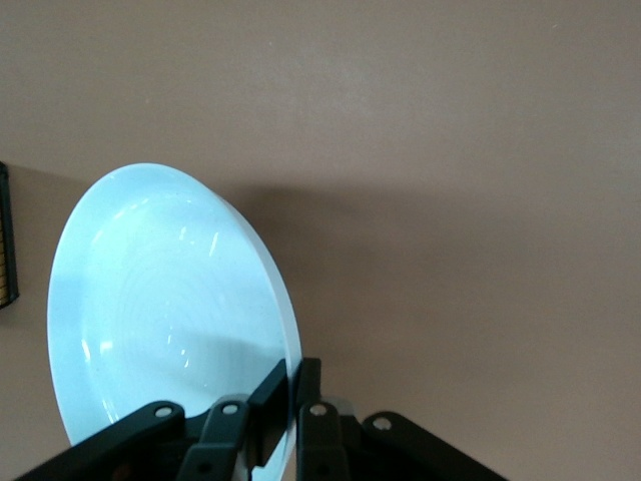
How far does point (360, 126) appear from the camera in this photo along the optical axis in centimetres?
38.3

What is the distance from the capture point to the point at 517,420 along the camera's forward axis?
0.461 m

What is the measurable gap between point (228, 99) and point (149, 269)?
0.793ft

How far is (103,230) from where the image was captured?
7.81 inches

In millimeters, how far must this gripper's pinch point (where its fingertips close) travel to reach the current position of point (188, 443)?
65

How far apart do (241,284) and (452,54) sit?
0.318 m

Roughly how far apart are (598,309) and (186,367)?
440mm

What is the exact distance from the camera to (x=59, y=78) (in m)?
0.378

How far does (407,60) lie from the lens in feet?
1.206

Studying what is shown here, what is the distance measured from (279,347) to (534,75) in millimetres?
363

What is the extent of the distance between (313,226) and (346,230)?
3.4 cm

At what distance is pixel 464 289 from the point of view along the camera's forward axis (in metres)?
0.422

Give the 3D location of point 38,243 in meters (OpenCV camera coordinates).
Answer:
(-0.312, 0.001, 0.420)

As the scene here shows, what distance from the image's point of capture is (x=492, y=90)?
372 mm

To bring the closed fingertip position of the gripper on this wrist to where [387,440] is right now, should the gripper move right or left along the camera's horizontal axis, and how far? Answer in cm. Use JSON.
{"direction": "right", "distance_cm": 2.8}

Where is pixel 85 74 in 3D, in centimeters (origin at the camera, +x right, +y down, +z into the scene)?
(-23.3, -16.4, 37.7)

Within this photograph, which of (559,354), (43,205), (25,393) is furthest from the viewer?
(25,393)

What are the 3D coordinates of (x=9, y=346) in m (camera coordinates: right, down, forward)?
(-0.370, 0.123, 0.453)

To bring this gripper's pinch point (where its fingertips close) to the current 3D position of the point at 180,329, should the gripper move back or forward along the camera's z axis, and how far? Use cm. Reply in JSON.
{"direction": "forward", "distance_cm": 2.4}

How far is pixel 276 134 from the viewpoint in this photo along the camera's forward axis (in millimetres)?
386

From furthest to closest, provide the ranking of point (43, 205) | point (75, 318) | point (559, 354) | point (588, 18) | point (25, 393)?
point (25, 393) → point (559, 354) → point (43, 205) → point (588, 18) → point (75, 318)

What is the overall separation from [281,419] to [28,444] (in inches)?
21.21

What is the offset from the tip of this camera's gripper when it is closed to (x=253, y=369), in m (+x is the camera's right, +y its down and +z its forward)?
(-0.020, -0.003, 0.007)

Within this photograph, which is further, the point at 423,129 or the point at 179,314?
the point at 423,129

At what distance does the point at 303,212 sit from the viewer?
40.5 centimetres

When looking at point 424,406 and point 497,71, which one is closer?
point 497,71

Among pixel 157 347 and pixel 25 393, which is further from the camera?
pixel 25 393
